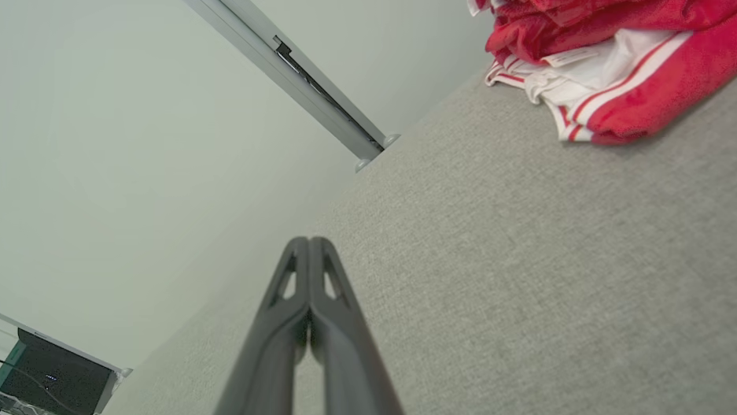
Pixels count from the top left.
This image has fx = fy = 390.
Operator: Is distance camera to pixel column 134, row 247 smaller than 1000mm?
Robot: Yes
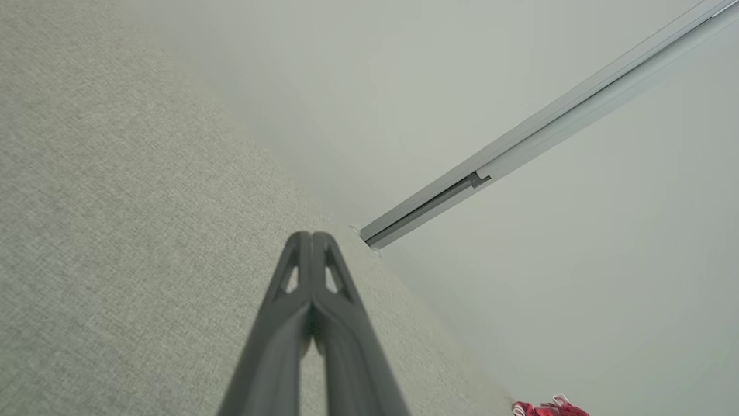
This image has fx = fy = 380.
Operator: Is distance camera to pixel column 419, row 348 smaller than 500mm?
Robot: Yes
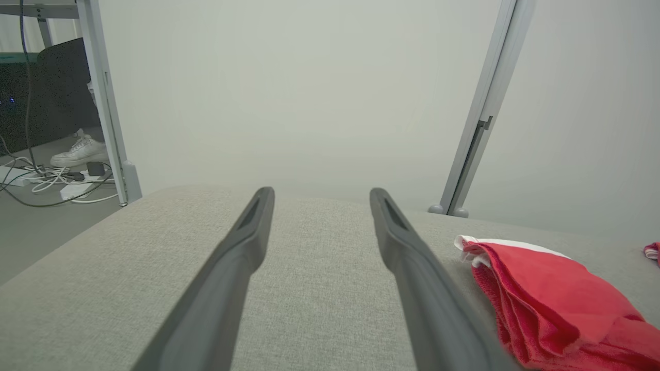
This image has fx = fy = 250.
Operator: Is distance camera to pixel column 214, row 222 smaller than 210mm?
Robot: No
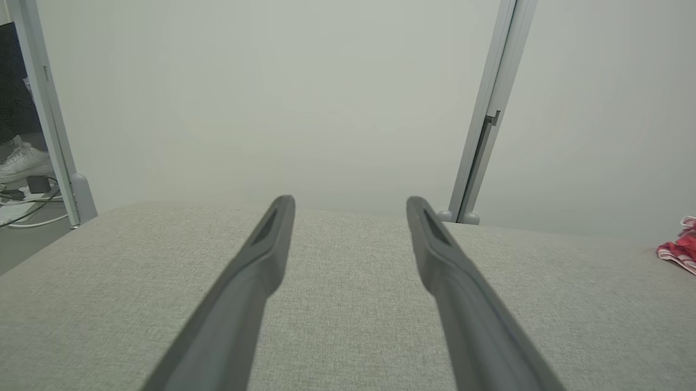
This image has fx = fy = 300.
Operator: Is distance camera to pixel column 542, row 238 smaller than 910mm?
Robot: Yes
